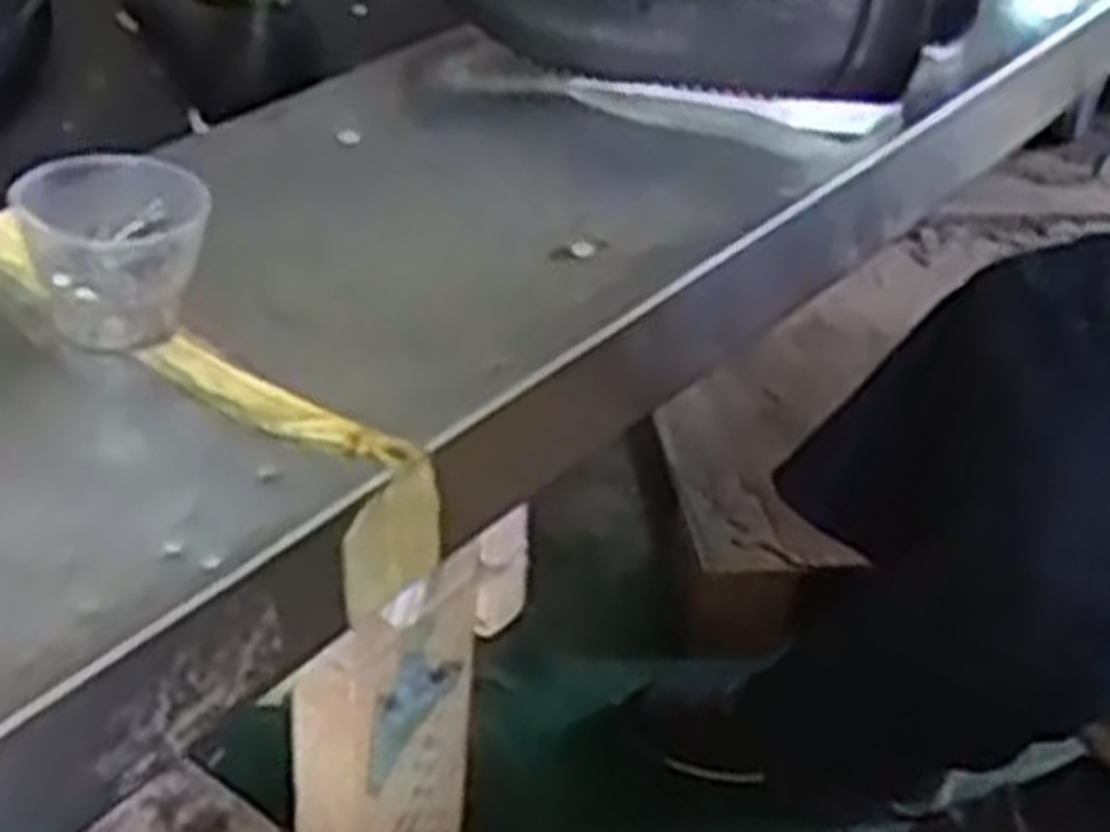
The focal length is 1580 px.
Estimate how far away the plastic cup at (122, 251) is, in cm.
55.3
